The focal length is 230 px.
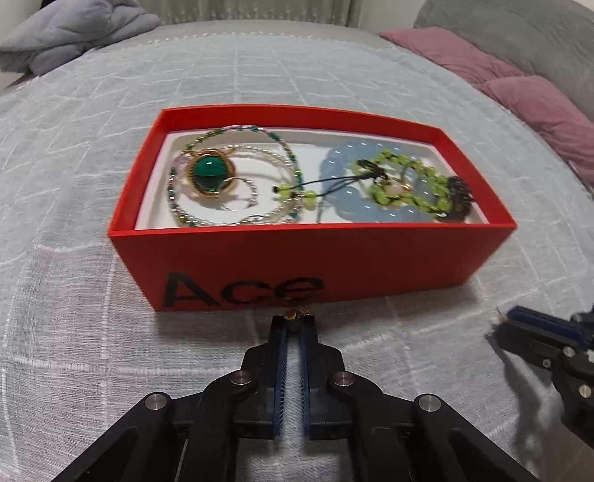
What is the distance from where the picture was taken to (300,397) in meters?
0.09

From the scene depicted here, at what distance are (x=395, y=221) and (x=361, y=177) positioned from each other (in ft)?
0.09

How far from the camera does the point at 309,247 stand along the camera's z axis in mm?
88

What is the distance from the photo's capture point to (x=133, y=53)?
1.339 feet

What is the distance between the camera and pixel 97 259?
0.11 m

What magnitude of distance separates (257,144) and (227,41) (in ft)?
1.85

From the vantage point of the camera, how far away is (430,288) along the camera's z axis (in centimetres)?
13.0

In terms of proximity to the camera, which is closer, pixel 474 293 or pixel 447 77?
pixel 474 293

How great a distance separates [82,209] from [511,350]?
0.27 meters

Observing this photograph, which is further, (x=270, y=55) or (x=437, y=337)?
(x=270, y=55)

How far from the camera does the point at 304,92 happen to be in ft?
0.91

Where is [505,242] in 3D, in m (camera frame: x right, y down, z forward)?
(0.177, -0.004, 0.171)

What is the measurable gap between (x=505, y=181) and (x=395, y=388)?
29.8cm

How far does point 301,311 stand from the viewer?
11.2 cm

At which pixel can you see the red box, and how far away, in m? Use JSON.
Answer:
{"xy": [316, 259], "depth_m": 0.094}

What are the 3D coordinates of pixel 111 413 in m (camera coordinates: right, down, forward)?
(-0.075, 0.068, 0.071)

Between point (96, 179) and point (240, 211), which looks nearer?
point (240, 211)

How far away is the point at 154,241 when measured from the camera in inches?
2.92
